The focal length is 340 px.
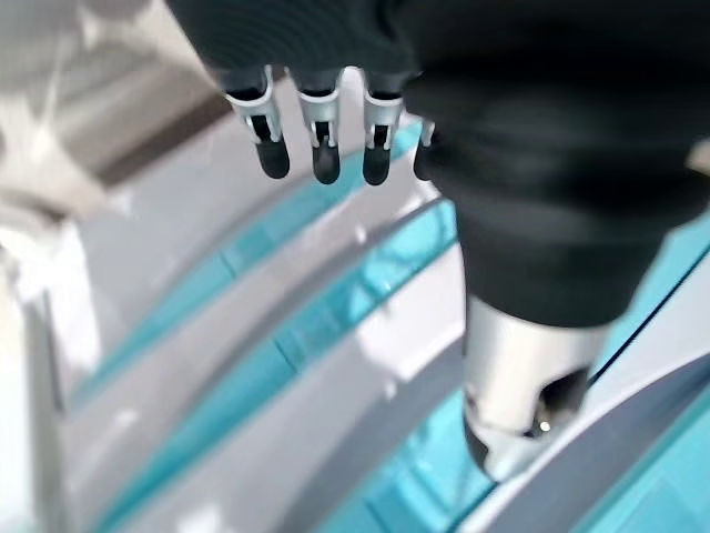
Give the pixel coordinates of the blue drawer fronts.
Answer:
[303,334]

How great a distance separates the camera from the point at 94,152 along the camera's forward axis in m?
0.445
